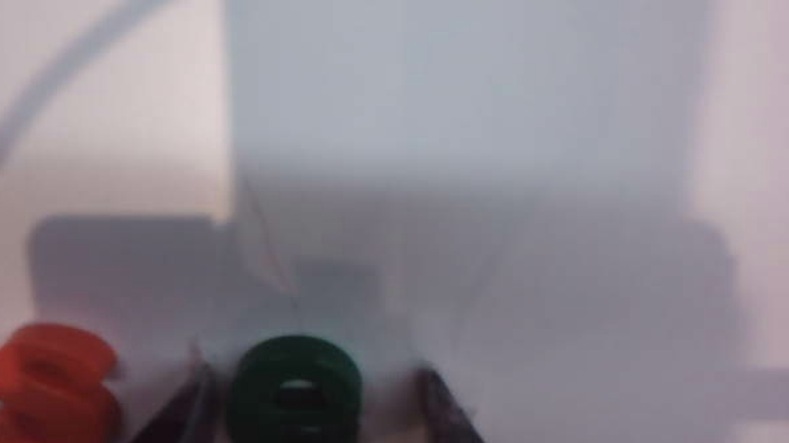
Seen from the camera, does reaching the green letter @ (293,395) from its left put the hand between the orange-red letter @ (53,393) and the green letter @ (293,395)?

yes

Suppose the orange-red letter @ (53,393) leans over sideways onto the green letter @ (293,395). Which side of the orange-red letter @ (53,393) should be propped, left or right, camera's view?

right

